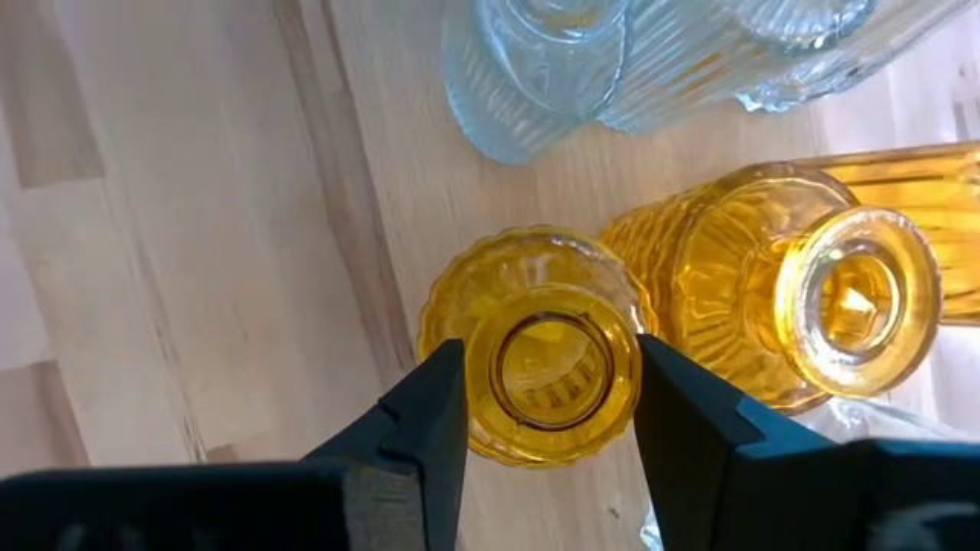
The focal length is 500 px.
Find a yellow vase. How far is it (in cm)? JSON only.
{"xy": [539, 299], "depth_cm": 10.2}
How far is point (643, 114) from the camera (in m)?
0.191
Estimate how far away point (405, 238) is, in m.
0.191
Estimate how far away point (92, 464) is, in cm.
21.1
